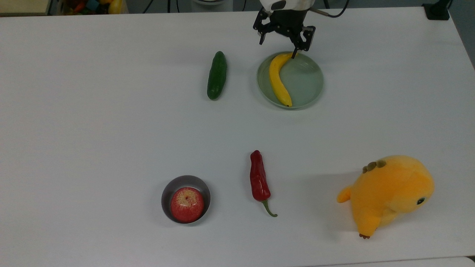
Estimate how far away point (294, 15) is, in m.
0.74
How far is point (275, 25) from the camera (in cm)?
80.2
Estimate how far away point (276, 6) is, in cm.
69.6
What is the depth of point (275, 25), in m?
0.80
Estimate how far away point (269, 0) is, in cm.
68.5
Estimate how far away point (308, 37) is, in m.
0.80
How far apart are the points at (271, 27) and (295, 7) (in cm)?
11.1
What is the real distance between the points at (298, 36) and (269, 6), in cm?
16.5
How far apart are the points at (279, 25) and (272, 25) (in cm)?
2.1
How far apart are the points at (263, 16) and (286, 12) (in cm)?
9.1
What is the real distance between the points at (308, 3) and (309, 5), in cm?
1.1
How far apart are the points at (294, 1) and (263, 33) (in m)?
0.17
